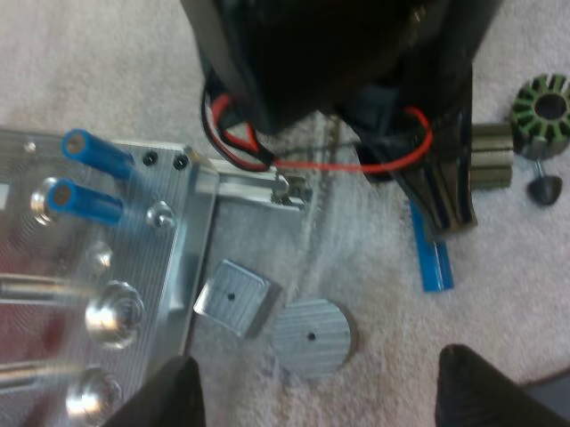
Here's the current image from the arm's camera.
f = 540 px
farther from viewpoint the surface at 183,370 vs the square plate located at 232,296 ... The square plate located at 232,296.
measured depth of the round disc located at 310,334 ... 332 millimeters.
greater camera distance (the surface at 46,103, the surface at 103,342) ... The surface at 46,103.
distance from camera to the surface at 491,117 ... 352 millimeters.
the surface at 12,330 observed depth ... 355 millimeters.
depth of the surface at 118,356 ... 333 millimeters.
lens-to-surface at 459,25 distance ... 175 millimeters.
